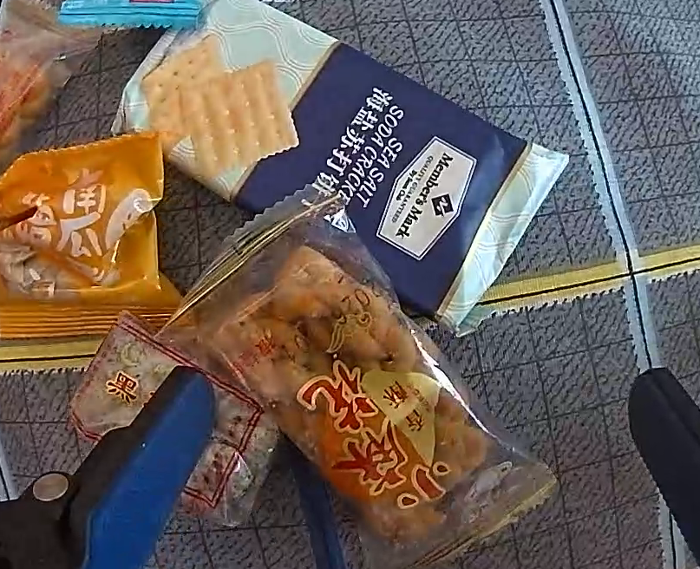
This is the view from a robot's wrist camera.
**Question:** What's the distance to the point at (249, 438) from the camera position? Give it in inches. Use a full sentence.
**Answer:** The point at (249, 438) is at a depth of 4.8 inches.

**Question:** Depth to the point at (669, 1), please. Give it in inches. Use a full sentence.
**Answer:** The point at (669, 1) is at a depth of 6.1 inches.

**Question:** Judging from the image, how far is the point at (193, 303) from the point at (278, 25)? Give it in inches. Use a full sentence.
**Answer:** The direct distance between the point at (193, 303) and the point at (278, 25) works out to 3.1 inches.

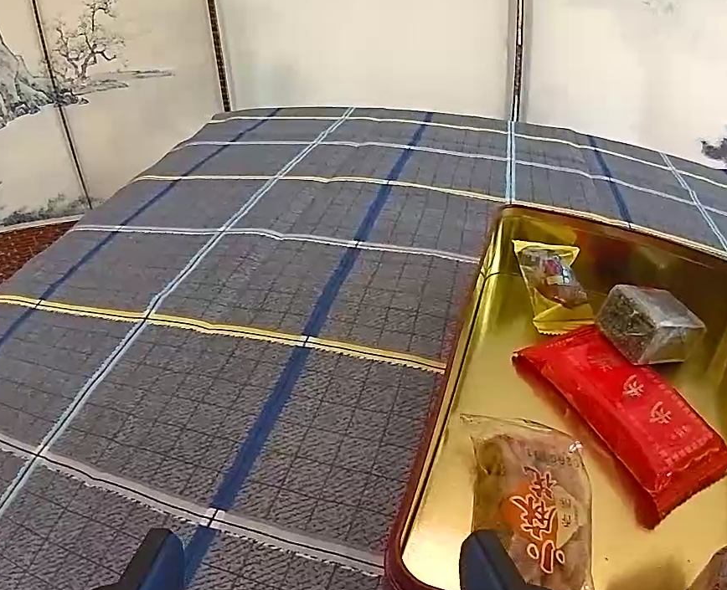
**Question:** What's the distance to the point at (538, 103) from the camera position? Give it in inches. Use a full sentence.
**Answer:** The point at (538, 103) is at a depth of 29.6 inches.

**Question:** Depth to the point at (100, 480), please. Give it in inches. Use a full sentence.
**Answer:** The point at (100, 480) is at a depth of 7.6 inches.

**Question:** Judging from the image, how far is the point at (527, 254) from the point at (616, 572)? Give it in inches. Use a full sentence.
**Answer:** The direct distance between the point at (527, 254) and the point at (616, 572) works out to 6.8 inches.

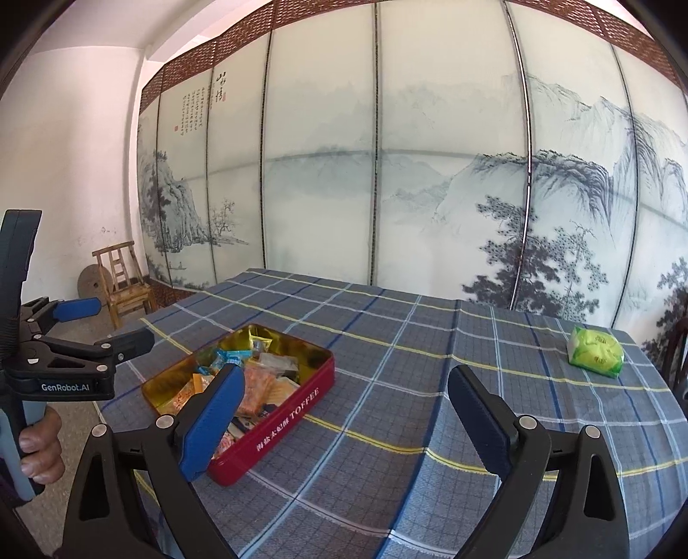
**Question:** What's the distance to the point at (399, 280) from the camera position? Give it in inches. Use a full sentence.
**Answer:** The point at (399, 280) is at a depth of 35.2 inches.

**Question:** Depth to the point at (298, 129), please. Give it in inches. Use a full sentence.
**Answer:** The point at (298, 129) is at a depth of 33.8 inches.

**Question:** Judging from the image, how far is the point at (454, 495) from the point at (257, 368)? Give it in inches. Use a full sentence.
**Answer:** The direct distance between the point at (454, 495) and the point at (257, 368) works out to 11.6 inches.

